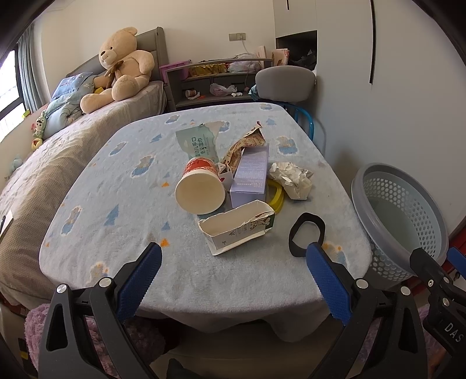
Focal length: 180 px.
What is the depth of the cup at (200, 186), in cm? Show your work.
Real size ≈ 6.8 cm
Edges: (181, 177), (224, 198)
Size in pixels = sqrt((224 - 181)^2 + (198 - 177)^2) = 48 px
Distance = focal length * real size / size in pixels = 180 * 6.8 / 48 = 25.5 cm
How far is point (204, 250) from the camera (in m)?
0.229
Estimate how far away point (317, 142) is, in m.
0.992
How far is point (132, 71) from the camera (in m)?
1.068
